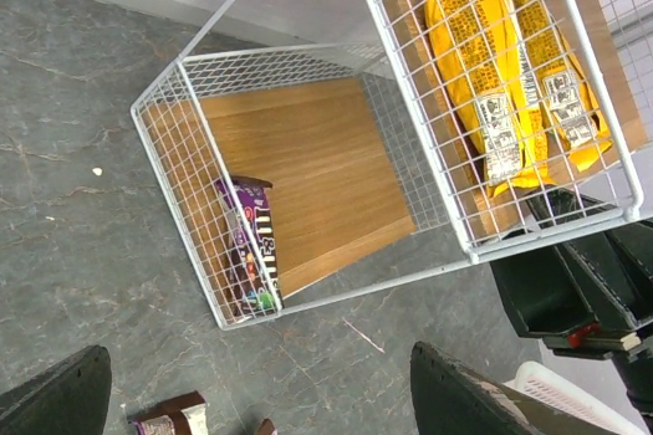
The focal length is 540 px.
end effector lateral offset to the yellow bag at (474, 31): Right 10.3 cm.
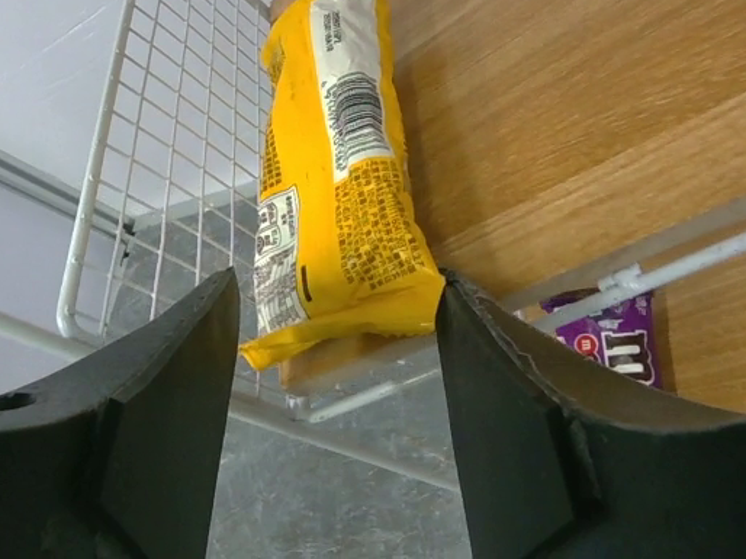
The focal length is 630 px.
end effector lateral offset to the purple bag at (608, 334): Right 14.5 cm.
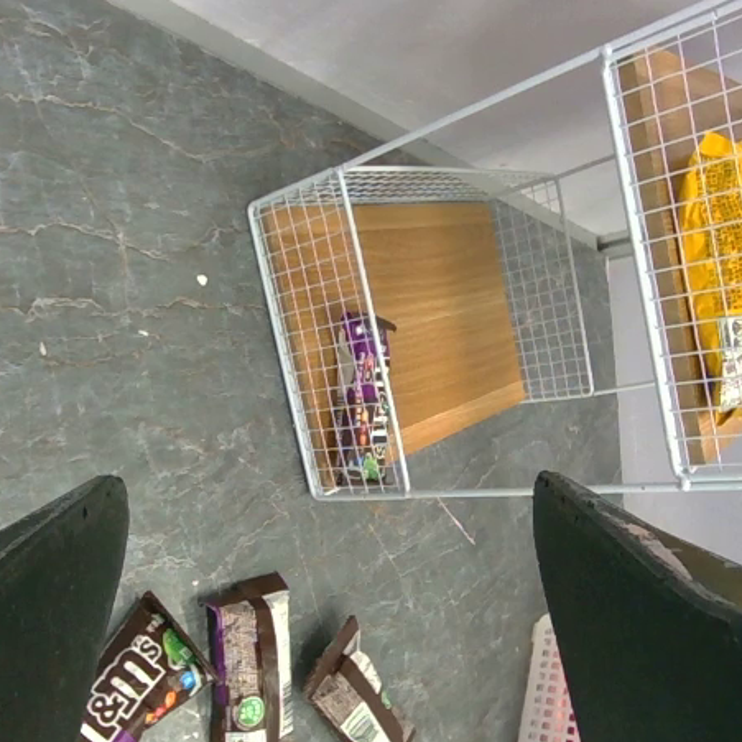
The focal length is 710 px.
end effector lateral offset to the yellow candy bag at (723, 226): Right 16.2 cm.
